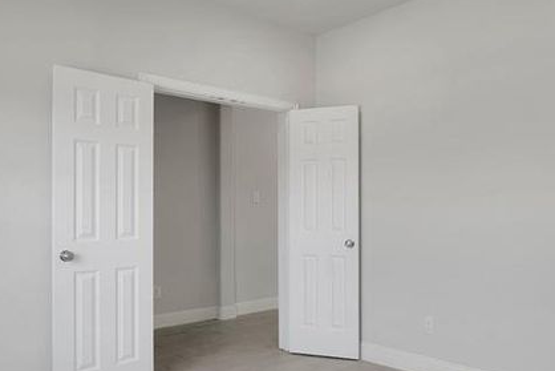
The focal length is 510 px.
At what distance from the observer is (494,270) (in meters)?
3.30

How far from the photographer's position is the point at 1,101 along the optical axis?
3294 millimetres

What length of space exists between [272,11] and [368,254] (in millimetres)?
2139

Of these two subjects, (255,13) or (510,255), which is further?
(255,13)

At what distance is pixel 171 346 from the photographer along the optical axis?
15.8ft

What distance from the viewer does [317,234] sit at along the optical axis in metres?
4.43

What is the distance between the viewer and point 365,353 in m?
4.15

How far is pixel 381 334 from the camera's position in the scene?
406cm

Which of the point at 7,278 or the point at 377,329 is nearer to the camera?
the point at 7,278

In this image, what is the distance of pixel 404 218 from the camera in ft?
12.9

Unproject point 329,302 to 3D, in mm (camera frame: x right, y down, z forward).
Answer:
(473, 1006, 4318)

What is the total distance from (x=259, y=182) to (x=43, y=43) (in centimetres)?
332

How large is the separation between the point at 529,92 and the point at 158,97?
3.98 metres

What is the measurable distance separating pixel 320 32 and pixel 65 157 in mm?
2499

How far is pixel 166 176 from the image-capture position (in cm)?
584

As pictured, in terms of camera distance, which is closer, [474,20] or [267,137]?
[474,20]

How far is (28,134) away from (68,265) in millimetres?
824

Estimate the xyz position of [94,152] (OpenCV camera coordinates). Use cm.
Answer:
(-114, -20, 352)

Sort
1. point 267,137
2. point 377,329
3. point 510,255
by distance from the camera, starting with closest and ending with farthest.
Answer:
1. point 510,255
2. point 377,329
3. point 267,137

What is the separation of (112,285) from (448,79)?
2.75 m

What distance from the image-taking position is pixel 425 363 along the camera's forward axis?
12.1 feet

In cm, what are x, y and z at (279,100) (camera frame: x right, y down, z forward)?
(5, -72, 453)

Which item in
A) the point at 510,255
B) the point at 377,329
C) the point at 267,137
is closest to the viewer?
the point at 510,255
